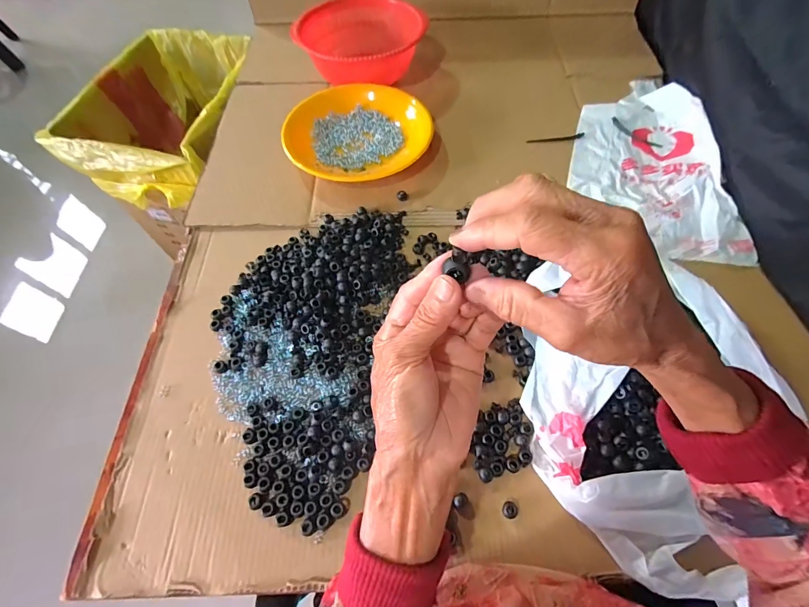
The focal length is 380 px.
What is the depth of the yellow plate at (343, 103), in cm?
65.0
